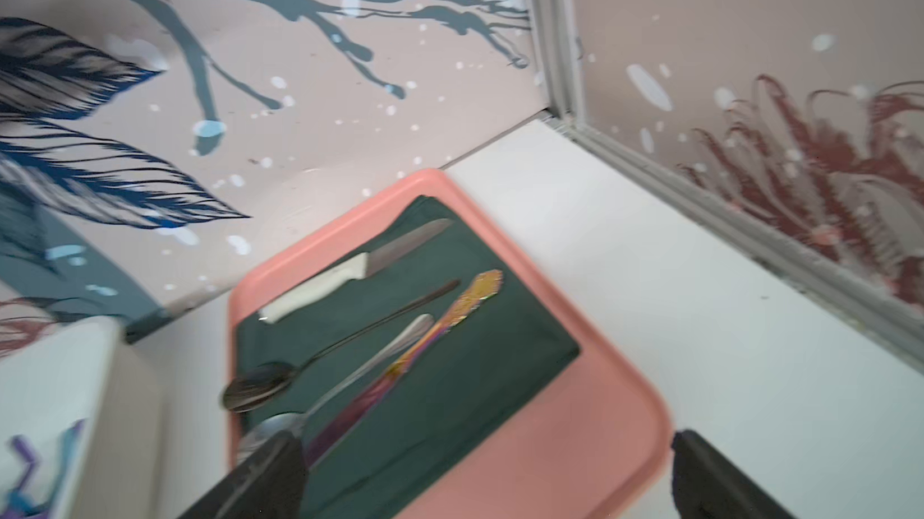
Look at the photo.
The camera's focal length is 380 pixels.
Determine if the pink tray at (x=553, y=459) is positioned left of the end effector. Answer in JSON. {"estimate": false}
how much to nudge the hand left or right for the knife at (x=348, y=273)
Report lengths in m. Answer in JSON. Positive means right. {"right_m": -0.137}
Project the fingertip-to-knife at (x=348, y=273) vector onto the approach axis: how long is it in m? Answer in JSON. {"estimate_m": 0.264}
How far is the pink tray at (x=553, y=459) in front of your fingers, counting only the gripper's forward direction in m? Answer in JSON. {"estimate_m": 0.087}
